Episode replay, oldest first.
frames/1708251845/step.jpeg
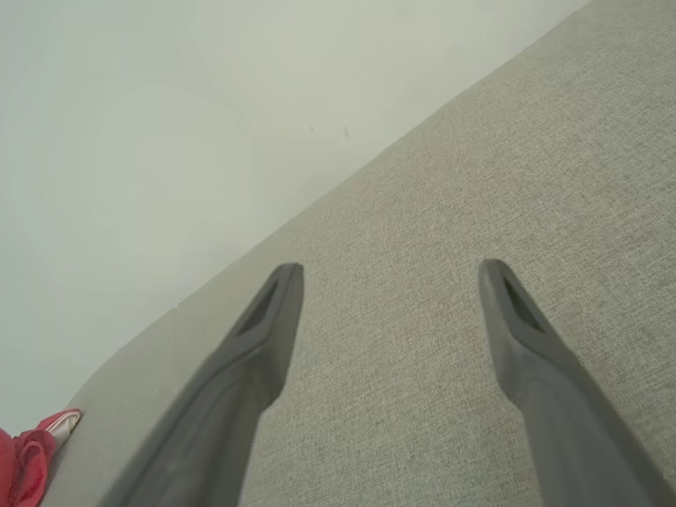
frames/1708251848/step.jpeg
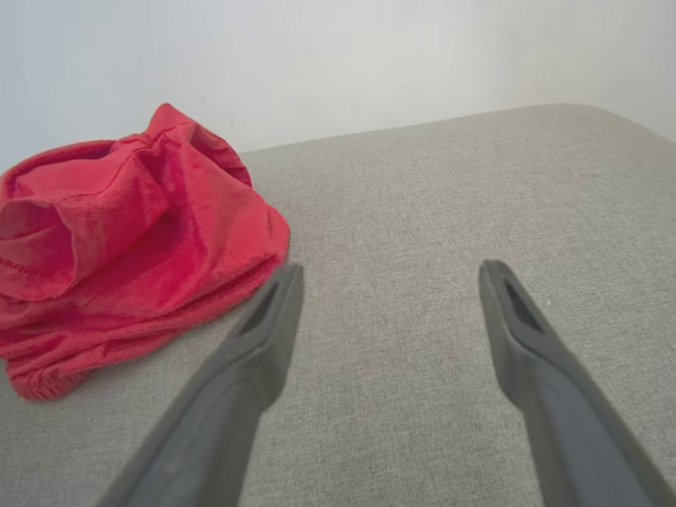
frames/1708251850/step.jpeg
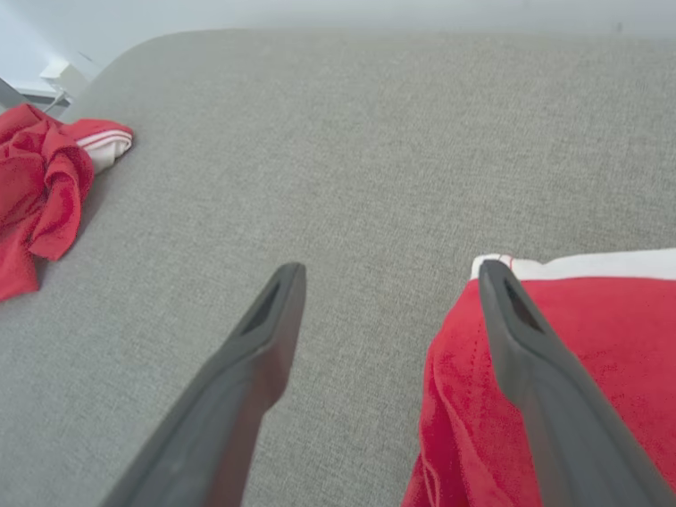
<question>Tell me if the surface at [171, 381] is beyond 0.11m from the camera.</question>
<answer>yep</answer>
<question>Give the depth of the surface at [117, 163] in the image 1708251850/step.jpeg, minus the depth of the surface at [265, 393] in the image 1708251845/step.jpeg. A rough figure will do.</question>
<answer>0.30m</answer>
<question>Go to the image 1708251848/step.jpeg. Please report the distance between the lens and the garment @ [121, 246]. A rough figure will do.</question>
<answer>0.24m</answer>
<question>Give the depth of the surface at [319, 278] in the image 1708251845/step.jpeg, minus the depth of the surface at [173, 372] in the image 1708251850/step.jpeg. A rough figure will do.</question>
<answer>0.08m</answer>
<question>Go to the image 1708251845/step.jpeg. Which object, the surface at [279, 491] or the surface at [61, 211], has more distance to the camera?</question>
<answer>the surface at [61, 211]</answer>
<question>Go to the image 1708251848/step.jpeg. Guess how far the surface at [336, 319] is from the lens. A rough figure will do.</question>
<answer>0.26m</answer>
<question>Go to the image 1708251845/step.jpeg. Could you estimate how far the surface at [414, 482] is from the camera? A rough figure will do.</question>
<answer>0.18m</answer>
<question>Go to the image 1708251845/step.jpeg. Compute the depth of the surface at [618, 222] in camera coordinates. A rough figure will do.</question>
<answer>0.18m</answer>
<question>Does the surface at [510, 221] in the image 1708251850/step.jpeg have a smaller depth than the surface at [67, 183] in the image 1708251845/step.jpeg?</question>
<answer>yep</answer>
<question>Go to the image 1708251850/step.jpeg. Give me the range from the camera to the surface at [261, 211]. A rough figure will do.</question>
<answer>0.29m</answer>
